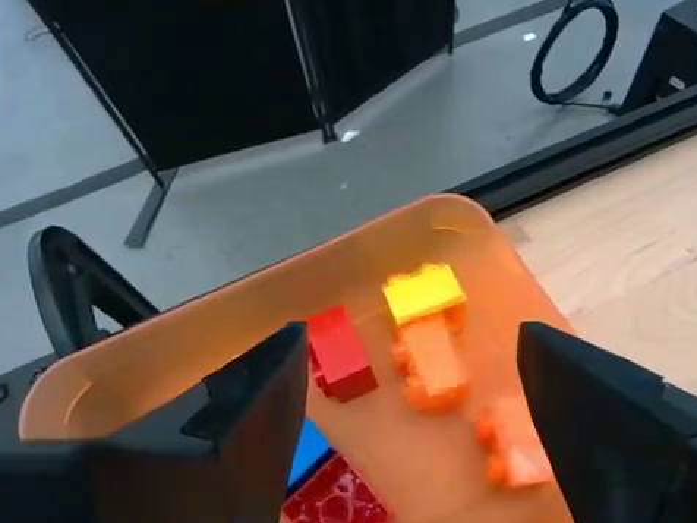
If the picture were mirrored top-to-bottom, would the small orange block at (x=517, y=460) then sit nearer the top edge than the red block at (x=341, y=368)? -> yes
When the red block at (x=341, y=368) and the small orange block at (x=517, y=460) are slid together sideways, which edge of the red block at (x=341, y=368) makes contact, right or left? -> right
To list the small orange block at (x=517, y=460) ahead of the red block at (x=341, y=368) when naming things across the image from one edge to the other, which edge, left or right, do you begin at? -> right
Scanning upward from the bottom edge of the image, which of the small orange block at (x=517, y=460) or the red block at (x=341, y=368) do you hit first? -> the small orange block
